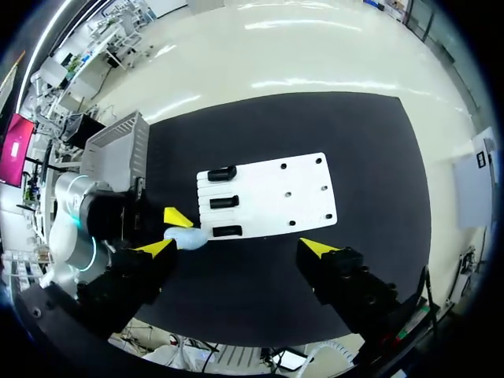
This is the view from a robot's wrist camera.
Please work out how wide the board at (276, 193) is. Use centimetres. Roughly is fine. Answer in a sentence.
The board at (276, 193) is roughly 16 cm across.
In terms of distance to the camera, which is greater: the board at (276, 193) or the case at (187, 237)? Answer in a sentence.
In this photo, of the board at (276, 193) and the case at (187, 237), the more distant one is the board.
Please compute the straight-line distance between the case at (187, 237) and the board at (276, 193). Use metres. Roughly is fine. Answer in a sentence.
In the real scene, the case at (187, 237) and the board at (276, 193) are separated by 0.21 m, point to point.
